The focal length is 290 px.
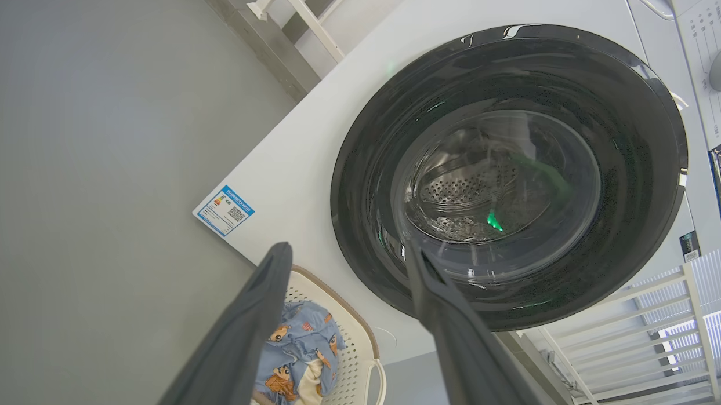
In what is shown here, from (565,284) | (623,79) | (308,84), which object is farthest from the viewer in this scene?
(308,84)

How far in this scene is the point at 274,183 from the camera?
436 millimetres

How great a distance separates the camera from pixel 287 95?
1.032 metres

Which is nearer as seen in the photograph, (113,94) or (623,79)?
(623,79)

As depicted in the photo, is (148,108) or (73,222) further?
(148,108)

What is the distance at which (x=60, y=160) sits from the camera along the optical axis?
1.275ft

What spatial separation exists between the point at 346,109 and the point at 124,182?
387mm

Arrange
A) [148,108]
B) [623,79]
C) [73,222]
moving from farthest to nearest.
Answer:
1. [148,108]
2. [73,222]
3. [623,79]

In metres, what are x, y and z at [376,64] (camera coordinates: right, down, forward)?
(0.018, -0.163, 0.333)

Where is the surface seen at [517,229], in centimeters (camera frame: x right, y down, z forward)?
(25.7, 4.5, 47.2)

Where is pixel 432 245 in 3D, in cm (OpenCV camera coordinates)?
(12.4, 7.5, 49.7)

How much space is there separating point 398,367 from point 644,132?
28.55 inches

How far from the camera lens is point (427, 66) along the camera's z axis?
0.305 meters

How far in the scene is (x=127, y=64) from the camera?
1.834 feet

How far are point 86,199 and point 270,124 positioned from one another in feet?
1.705

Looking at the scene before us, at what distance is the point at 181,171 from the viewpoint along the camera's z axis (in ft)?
1.775

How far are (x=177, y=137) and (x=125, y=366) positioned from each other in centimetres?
41.6

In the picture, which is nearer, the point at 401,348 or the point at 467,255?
the point at 467,255

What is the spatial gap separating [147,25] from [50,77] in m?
0.324

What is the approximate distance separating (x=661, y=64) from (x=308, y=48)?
3.205 feet

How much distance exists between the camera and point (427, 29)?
30.9 cm

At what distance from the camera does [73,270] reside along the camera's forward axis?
0.346 metres

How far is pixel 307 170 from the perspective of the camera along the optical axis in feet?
1.358
